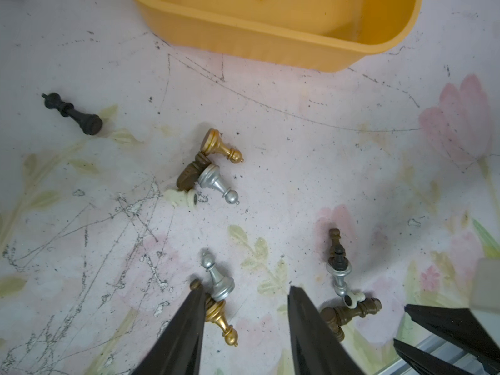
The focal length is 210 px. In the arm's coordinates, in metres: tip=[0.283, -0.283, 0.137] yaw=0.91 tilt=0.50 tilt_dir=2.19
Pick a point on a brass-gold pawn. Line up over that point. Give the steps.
Brass-gold pawn: at (214, 307)
Going straight down, the gripper lands at: (228, 236)
Error right in the image ≈ -0.014 m
Error up in the image ≈ -0.057 m
Image right, in the arm's axes = (cos(yaw), sin(yaw)) = (cos(0.91), sin(0.91)) = (0.614, 0.790)
Image up, in the arm's axes = (-sin(yaw), cos(yaw)) = (-0.790, 0.614)
Move = error right · image right + error up · image up = -0.014 · (0.614, 0.790) + (-0.057) · (-0.790, 0.614) = (0.036, -0.046) m
New position = tip + move = (0.283, -0.283) + (0.036, -0.046) = (0.319, -0.329) m
Length of the move = √(0.036² + (-0.046)²) = 0.058 m
Lined up before the move (within 0.02 m)? 0.058 ≥ 0.02, so no
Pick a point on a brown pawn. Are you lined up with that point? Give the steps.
Brown pawn: at (189, 176)
Going straight down, the gripper lands at: (228, 236)
Error right in the image ≈ -0.037 m
Error up in the image ≈ 0.057 m
Image right, in the arm's axes = (cos(yaw), sin(yaw)) = (cos(0.91), sin(0.91)) = (0.614, 0.790)
Image up, in the arm's axes = (-sin(yaw), cos(yaw)) = (-0.790, 0.614)
Move = error right · image right + error up · image up = -0.037 · (0.614, 0.790) + 0.057 · (-0.790, 0.614) = (-0.068, 0.006) m
New position = tip + move = (0.283, -0.283) + (-0.068, 0.006) = (0.215, -0.277) m
Length of the move = √((-0.068)² + 0.006²) = 0.068 m
Lined up (within 0.02 m)? 0.068 ≥ 0.02, so no
